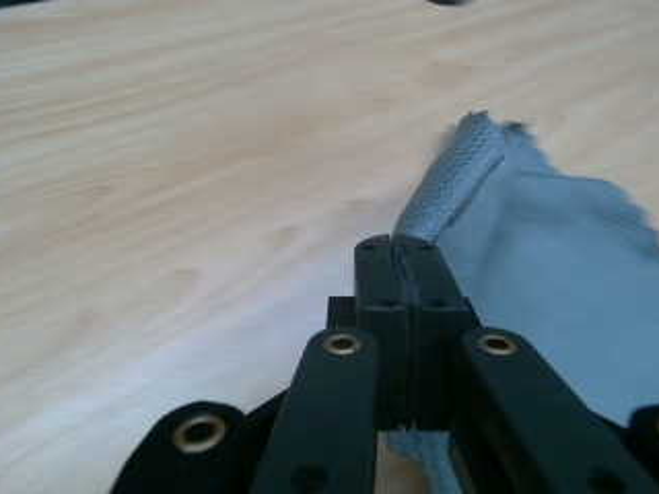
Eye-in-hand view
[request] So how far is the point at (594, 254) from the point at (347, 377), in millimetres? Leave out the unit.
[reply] 190
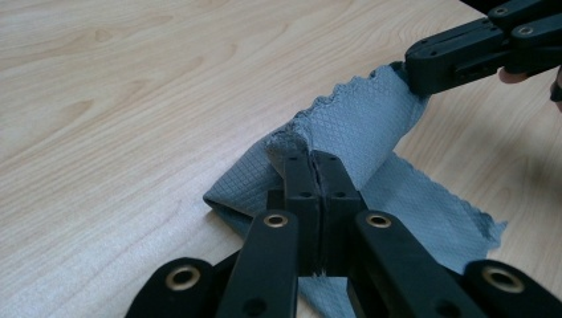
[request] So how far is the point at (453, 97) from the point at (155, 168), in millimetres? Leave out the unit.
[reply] 255
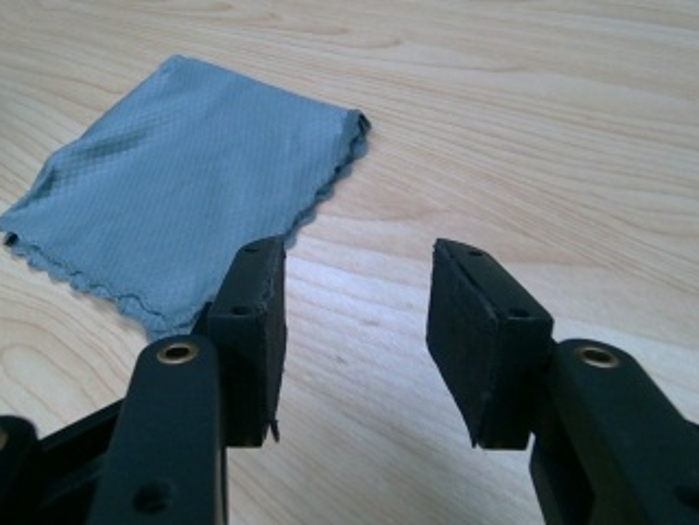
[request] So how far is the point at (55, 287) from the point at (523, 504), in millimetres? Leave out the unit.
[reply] 175
